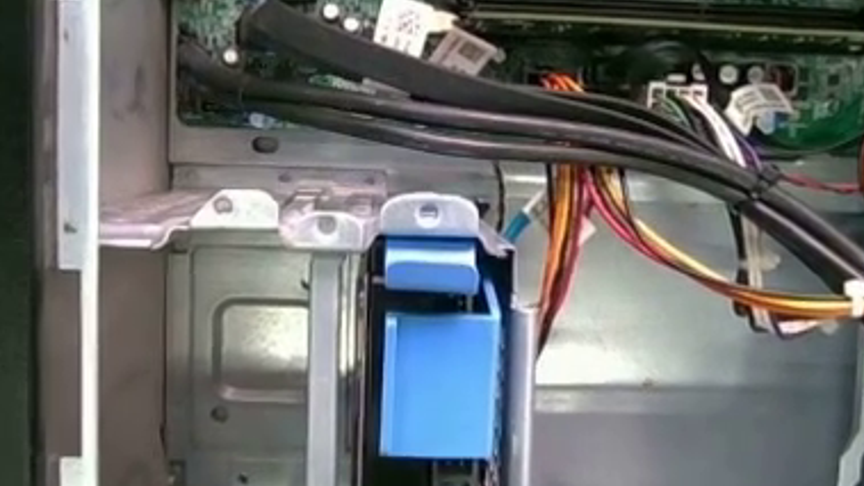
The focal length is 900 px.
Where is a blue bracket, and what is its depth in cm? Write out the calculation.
Pixel: (441, 354)
Edge pixels: (439, 459), (444, 240)
Size in pixels = √((444 − 439)² + (459 − 240)²) = 219 px
Real size ≈ 4.1 cm
Distance = focal length × real size / size in pixels = 900 × 4.1 / 219 = 16.8 cm
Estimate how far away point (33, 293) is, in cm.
14.5
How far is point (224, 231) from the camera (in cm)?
16.3
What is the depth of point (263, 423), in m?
0.32
